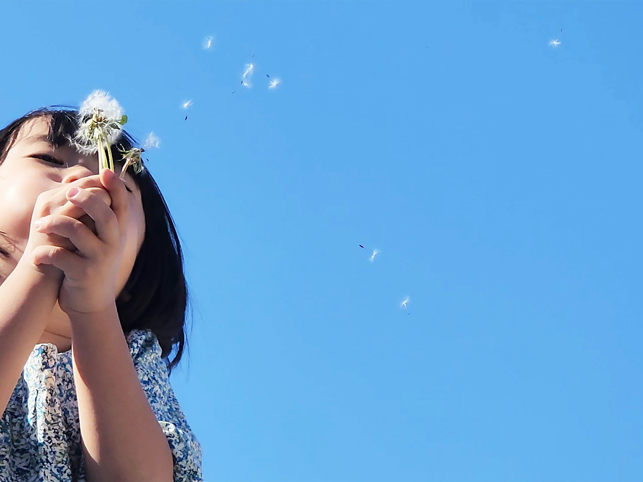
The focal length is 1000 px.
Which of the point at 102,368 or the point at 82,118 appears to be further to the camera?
the point at 82,118

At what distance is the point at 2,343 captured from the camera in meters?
2.16

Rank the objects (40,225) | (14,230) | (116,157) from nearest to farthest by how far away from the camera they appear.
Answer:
1. (40,225)
2. (14,230)
3. (116,157)

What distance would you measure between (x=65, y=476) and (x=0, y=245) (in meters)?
0.70

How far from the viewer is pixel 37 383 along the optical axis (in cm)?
249

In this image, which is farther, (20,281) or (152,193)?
(152,193)

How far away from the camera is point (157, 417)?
2.73 meters

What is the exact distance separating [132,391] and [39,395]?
261mm

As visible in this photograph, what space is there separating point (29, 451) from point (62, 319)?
1.43ft

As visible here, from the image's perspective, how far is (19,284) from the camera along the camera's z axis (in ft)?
7.37

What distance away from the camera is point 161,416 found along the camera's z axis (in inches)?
109

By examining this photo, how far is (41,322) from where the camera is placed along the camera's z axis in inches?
87.8

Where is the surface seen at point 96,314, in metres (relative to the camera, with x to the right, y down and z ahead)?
(-0.52, 0.17, 2.33)

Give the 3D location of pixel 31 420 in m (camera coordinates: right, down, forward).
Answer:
(-0.71, 0.44, 2.46)

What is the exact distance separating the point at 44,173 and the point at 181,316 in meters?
0.84

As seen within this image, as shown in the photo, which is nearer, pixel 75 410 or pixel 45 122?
pixel 75 410

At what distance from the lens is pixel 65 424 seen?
2.46 meters

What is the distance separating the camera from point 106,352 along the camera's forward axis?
2354 mm

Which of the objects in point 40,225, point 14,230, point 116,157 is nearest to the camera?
point 40,225

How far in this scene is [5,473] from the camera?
237 centimetres

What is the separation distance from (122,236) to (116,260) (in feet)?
0.20

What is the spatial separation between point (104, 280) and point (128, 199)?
29 cm

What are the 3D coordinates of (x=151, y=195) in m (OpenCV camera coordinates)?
(-0.56, -0.15, 3.32)
